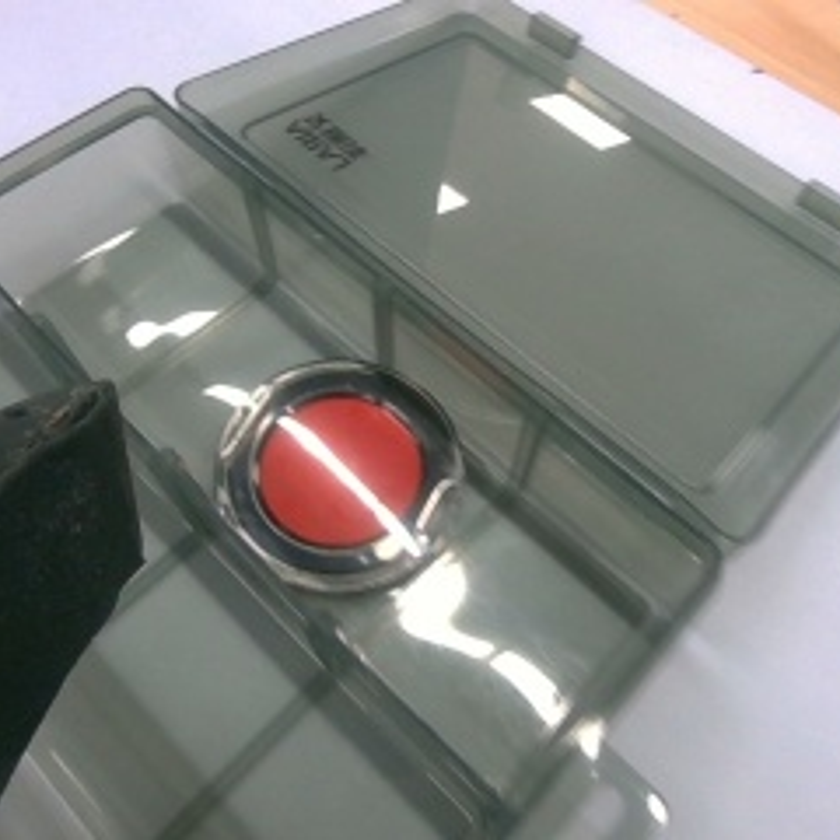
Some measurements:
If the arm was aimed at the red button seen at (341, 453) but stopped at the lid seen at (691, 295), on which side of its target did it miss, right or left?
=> right
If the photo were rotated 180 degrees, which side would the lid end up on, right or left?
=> left
